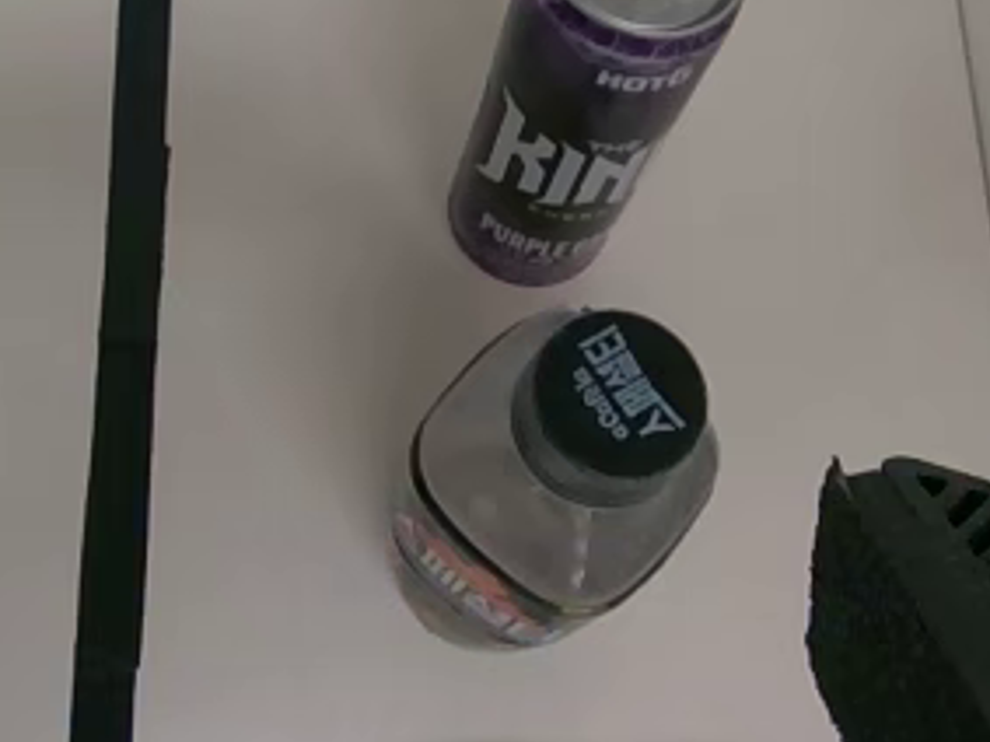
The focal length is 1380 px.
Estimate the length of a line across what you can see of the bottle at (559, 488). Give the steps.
True span: about 6.4 cm
Opposite edges: (453, 382), (646, 575)
Span in the image = sqrt((646 - 453)^2 + (575 - 382)^2) = 273 px
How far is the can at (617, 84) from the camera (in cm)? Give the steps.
True span: about 5.1 cm
Opposite edges: (506, 29), (678, 115)
Span in the image = sqrt((678 - 506)^2 + (115 - 29)^2) = 192 px
Distance from the camera = focal length * true span / span in the image = 1380 * 5.1 / 192 = 36.7 cm
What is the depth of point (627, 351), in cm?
29.3
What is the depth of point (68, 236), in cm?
45.7
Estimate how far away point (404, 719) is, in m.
0.42
